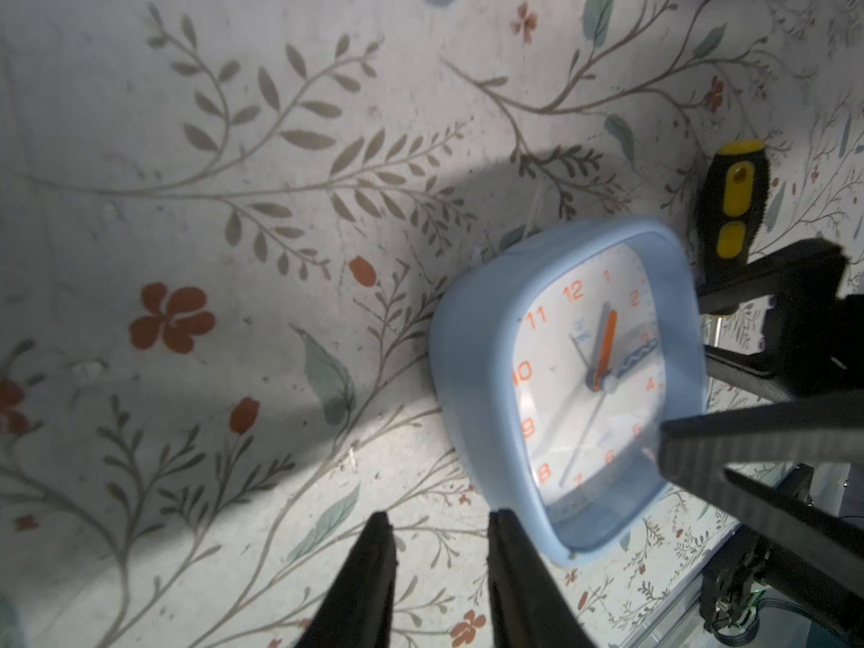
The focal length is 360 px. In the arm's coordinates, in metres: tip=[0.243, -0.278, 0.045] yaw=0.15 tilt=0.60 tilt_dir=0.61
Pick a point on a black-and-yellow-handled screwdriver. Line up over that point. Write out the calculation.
Black-and-yellow-handled screwdriver: at (733, 214)
Going straight down, the gripper lands at: (386, 466)
Offset right in the picture ≈ 0.168 m
Offset up in the picture ≈ 0.081 m
Picture right, in the arm's axes = (cos(yaw), sin(yaw)) = (cos(0.15), sin(0.15)) = (0.989, 0.149)
Picture up, in the arm's axes = (-sin(yaw), cos(yaw)) = (-0.149, 0.989)
Move = offset right * picture right + offset up * picture up = 0.168 * (0.989, 0.149) + 0.081 * (-0.149, 0.989) = (0.154, 0.105) m
Target = tip + move = (0.243, -0.278) + (0.154, 0.105) = (0.397, -0.173) m
Length of the move = sqrt(0.154^2 + 0.105^2) = 0.186 m
Already lined up (within 0.02 m)? 0.186 >= 0.02, so no
